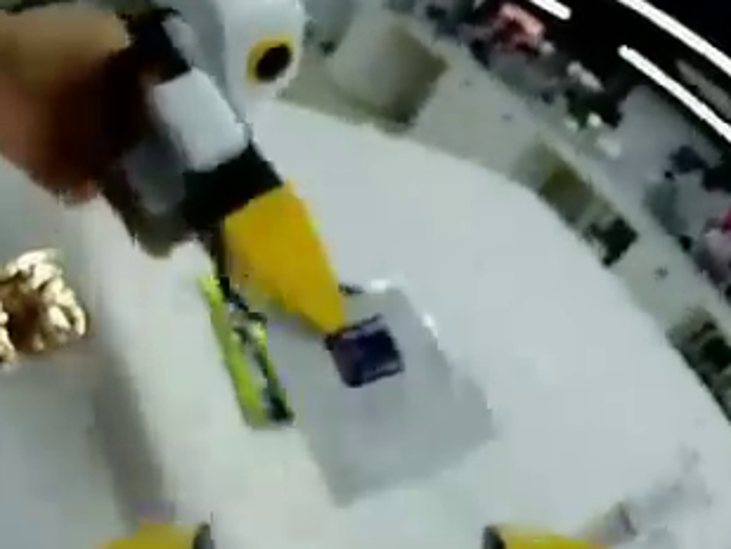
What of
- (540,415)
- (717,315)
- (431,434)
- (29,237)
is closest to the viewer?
(431,434)

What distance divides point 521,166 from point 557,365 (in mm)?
2365

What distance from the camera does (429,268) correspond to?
50.1cm

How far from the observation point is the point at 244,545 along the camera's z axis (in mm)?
195

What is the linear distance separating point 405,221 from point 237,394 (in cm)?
33.9

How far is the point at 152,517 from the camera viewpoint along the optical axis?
180 millimetres

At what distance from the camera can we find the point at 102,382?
0.220 meters

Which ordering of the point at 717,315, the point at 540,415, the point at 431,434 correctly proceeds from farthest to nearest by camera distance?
1. the point at 717,315
2. the point at 540,415
3. the point at 431,434

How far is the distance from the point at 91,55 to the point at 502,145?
2718 mm

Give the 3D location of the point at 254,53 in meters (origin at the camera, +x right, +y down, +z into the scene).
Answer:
(-0.049, -0.101, 0.207)

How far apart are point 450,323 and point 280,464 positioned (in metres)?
0.240

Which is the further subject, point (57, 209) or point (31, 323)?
point (57, 209)

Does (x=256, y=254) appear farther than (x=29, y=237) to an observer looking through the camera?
No

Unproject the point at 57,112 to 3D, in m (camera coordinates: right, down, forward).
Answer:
(-0.126, -0.070, 0.172)

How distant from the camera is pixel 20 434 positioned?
171mm

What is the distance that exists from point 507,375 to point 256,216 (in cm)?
34.1

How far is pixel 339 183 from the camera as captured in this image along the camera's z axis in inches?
21.21

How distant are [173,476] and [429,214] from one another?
1.557ft

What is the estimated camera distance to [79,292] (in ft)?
0.824

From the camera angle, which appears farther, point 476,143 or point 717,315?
point 476,143

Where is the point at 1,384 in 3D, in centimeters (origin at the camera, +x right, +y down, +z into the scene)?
(-16.7, 4.7, 18.2)

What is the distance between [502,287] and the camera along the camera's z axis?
1.888ft

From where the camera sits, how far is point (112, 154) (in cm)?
18.1
